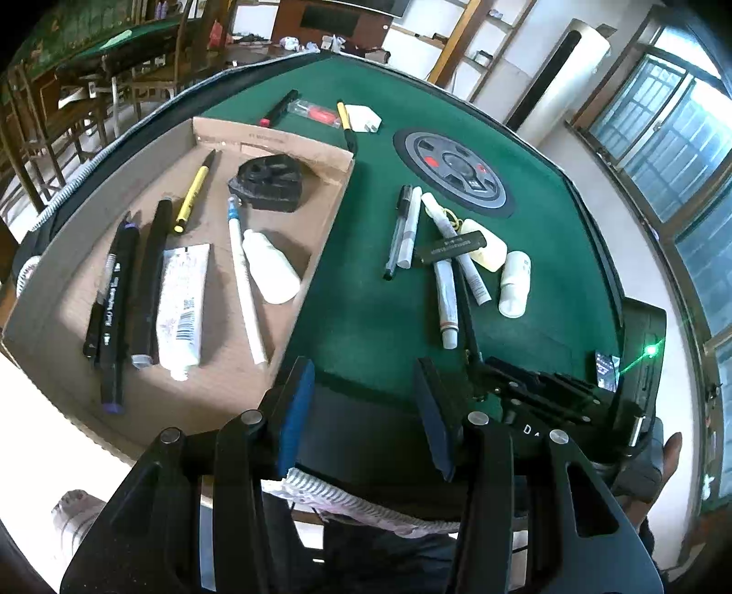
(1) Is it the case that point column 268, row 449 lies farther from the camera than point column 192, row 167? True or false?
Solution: false
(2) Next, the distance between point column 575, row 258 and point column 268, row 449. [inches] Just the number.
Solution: 21.9
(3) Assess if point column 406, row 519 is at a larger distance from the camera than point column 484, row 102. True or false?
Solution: false
